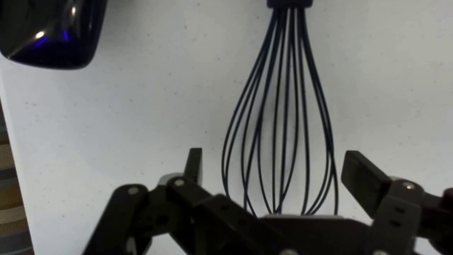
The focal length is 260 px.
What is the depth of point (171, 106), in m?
0.167
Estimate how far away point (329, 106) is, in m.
0.172
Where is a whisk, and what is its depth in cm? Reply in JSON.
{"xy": [285, 46], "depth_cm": 15.4}
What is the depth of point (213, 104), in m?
0.168
